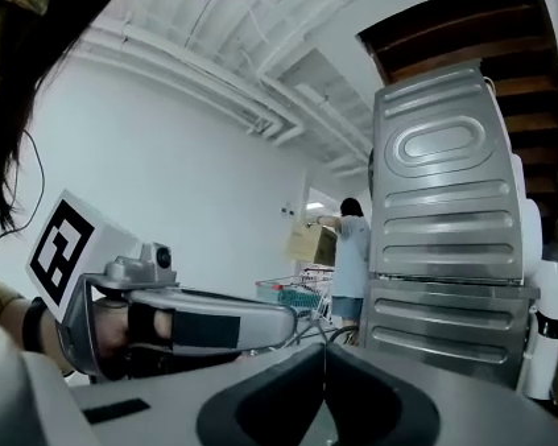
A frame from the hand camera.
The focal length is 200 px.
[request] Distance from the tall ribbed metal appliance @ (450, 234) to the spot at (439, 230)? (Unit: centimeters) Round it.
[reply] Approximately 3 centimetres
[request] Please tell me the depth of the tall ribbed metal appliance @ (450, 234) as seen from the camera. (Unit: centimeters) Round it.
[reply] Approximately 42 centimetres
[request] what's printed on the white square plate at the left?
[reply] It has a blocky black-and-white fiducial-style marker on it.
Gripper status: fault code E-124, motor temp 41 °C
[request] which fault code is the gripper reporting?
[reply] The gripper is reporting fault code E-124.
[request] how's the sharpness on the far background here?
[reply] A bit soft and low in detail.
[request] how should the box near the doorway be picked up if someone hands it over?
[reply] Support it from underneath with a steady grip and avoid squeezing the sides hard enough to crush them.
